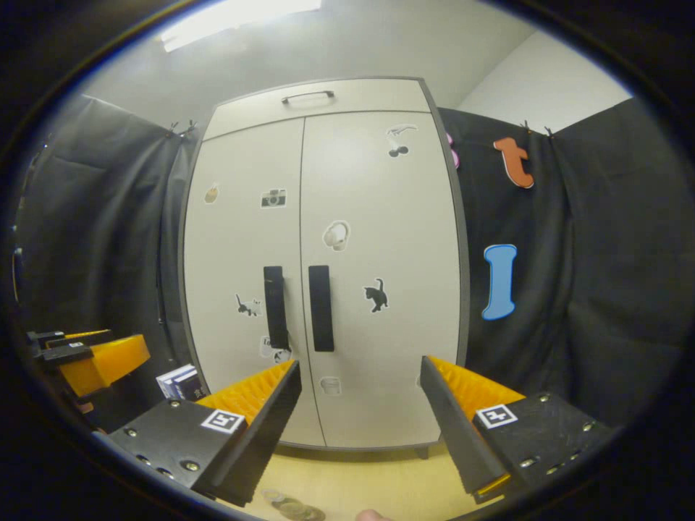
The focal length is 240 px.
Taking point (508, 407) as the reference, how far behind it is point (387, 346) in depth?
Approx. 28.4 cm

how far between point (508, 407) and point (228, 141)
Approx. 59.6 cm

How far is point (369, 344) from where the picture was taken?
Approx. 34.7 cm

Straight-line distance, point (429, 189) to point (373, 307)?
Approx. 23.7 cm

